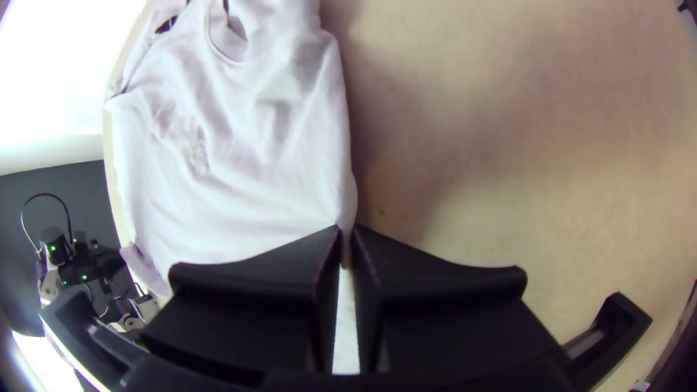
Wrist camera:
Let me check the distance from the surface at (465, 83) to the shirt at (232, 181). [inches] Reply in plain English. It comes to 6.3 inches.
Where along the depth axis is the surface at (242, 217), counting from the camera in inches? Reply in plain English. It's roughly 6.6 inches from the lens.
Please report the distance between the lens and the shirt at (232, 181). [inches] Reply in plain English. I'd estimate 6.5 inches.
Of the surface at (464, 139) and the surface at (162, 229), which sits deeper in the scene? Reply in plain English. The more distant is the surface at (162, 229).
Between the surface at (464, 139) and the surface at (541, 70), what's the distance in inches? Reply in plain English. Around 2.2 inches.
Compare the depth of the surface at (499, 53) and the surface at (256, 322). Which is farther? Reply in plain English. That's the surface at (499, 53).
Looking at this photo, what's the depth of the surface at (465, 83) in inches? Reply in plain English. Approximately 4.1 inches.
